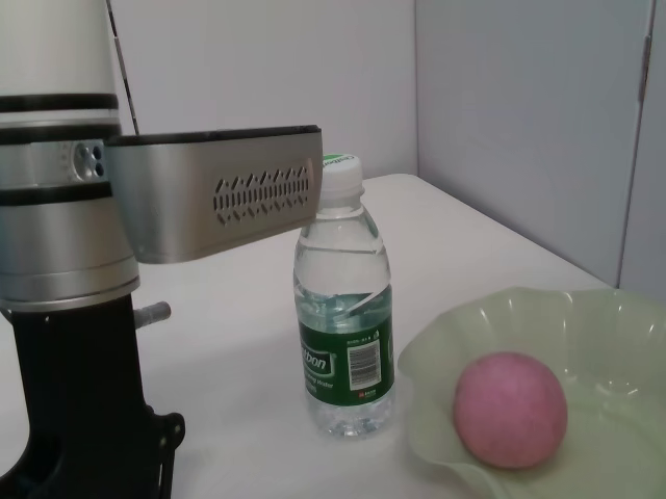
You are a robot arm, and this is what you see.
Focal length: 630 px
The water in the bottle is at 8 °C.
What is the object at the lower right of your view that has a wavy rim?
It is a pale green bowl with a round pink object inside.
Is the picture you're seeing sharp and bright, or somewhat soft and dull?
Somewhat soft and dull
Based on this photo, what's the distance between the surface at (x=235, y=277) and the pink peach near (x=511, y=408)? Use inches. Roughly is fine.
14 in
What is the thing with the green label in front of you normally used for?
Holding drinking water
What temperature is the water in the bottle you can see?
8 °C
